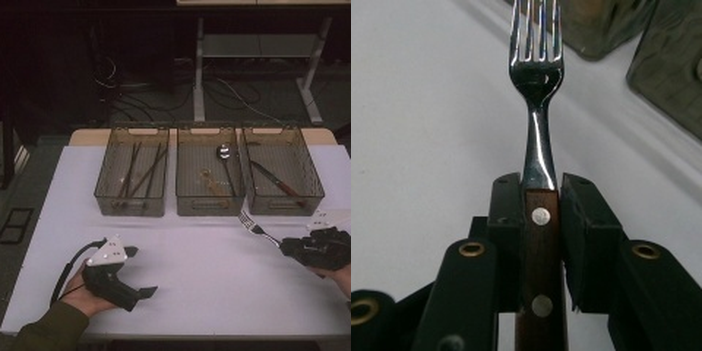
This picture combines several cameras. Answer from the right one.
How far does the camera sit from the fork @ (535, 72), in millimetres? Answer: 112
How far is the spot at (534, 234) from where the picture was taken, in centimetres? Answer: 8.7
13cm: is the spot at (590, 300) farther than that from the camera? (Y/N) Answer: N
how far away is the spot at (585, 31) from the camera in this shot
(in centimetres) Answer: 19.4
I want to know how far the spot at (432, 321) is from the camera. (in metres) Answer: 0.048
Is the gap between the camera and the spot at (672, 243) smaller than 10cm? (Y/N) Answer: N
